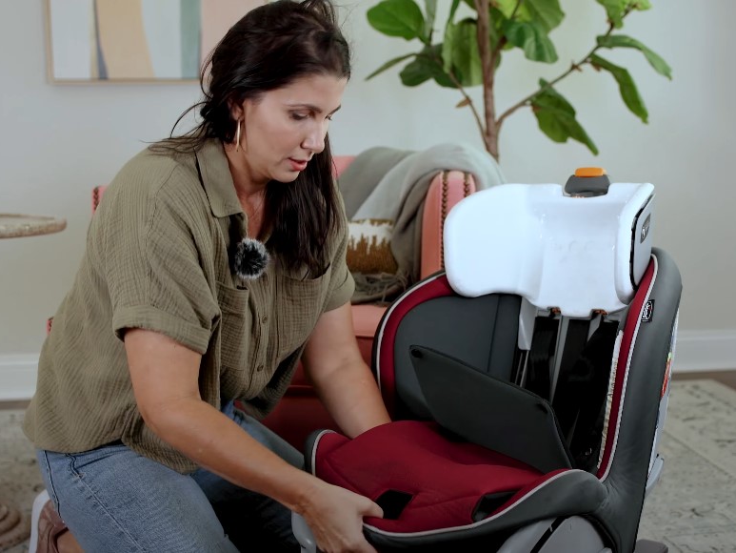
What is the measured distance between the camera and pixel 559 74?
10.2ft

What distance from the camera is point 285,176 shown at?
1.16 meters

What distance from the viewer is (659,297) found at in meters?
1.09

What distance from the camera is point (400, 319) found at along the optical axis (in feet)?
4.25

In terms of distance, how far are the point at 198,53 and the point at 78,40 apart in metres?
0.38

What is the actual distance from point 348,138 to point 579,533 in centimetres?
229

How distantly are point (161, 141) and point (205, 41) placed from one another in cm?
186

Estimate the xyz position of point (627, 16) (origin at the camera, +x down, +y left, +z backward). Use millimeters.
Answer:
(-914, -916, -3134)

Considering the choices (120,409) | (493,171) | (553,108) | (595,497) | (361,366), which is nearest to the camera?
(595,497)

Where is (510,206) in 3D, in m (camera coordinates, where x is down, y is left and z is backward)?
(-0.10, -0.21, -1.30)

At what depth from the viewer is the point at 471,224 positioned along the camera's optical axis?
4.22ft

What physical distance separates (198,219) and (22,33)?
2147mm

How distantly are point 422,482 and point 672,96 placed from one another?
2582 mm

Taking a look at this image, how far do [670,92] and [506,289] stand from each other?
2.21 m

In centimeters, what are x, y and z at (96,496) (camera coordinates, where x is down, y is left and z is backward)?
(28, 35, -115)

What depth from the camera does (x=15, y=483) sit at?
87.4 inches

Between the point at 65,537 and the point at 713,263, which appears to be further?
the point at 713,263

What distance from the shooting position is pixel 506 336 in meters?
1.30

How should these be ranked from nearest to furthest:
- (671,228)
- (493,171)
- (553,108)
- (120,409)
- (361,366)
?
(120,409) < (361,366) < (493,171) < (553,108) < (671,228)

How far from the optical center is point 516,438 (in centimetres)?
104

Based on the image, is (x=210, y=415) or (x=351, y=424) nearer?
(x=210, y=415)

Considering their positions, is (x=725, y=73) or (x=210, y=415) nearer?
(x=210, y=415)

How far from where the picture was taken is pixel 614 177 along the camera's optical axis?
127 inches
